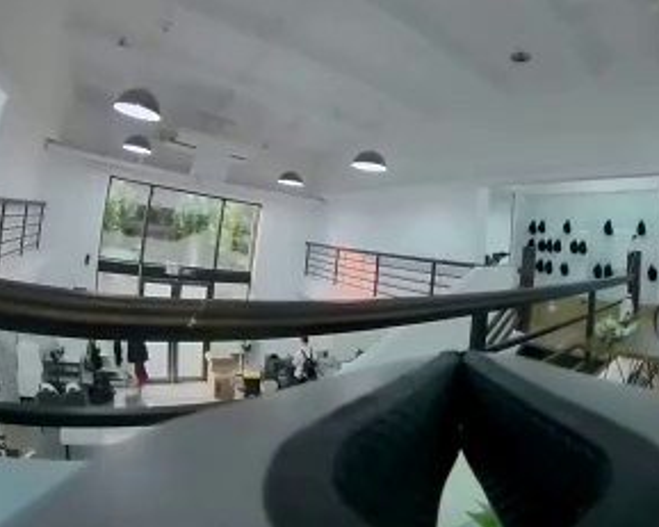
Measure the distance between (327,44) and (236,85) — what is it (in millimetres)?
2020

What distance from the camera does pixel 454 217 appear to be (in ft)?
15.72

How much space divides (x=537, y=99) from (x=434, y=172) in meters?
1.91

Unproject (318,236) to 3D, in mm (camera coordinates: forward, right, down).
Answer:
(7693, -255, -585)

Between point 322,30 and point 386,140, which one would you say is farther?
point 386,140

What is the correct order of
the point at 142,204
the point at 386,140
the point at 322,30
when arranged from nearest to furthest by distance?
the point at 322,30 < the point at 386,140 < the point at 142,204

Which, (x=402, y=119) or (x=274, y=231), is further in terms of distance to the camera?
(x=274, y=231)

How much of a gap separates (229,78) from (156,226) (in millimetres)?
3351

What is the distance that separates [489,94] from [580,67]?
140.8 cm

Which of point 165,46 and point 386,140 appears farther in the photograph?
point 386,140

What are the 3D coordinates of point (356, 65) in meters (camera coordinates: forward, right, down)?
(4.118, 0.232, -2.608)

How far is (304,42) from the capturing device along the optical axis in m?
3.85

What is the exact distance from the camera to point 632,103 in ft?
7.92

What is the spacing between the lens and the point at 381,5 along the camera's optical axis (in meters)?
2.90

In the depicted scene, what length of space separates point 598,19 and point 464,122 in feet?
8.12

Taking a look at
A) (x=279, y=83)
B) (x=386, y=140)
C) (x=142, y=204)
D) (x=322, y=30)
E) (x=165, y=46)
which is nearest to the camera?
(x=322, y=30)

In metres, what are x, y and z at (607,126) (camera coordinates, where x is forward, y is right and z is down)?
(2.695, 2.990, -1.425)

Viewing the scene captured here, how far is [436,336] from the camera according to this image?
9.358ft

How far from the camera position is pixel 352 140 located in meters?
6.50

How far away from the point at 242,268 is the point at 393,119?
4.43 m

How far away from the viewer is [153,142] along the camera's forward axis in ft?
19.74

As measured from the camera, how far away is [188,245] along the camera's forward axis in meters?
7.28

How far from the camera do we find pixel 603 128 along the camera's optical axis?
2.74 m
